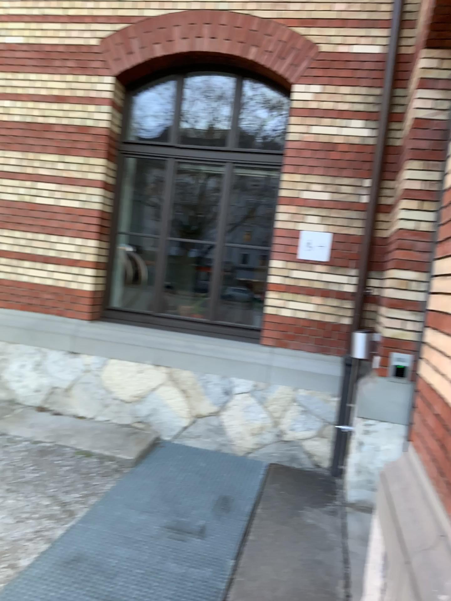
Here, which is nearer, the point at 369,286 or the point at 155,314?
the point at 369,286

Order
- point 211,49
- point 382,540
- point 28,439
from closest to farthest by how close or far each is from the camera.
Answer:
point 382,540
point 28,439
point 211,49

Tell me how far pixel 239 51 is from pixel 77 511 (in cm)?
396

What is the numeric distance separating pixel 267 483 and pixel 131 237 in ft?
8.61

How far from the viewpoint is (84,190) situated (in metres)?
4.87

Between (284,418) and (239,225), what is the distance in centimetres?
186

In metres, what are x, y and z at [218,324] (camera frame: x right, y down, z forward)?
(-0.06, 0.29, 4.91)

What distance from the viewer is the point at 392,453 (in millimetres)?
3541

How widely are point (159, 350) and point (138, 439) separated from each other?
31.9 inches

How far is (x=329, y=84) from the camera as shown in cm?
437

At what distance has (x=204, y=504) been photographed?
3.48 metres

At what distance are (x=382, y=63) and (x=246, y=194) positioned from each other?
1622 mm

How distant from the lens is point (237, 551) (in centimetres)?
294

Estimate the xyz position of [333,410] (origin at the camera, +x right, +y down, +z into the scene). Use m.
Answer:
(0.94, 1.01, 4.34)

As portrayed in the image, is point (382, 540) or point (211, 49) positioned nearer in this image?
point (382, 540)

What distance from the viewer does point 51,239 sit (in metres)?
4.81

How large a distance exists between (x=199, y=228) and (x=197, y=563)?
302 centimetres

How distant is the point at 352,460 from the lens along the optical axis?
3688 millimetres

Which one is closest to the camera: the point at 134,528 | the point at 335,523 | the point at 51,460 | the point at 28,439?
the point at 134,528

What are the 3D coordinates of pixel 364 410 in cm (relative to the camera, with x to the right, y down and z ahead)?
(102, 85, 366)

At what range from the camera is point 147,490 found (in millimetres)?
3590

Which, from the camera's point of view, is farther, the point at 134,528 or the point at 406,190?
the point at 406,190

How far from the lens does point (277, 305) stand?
14.8ft
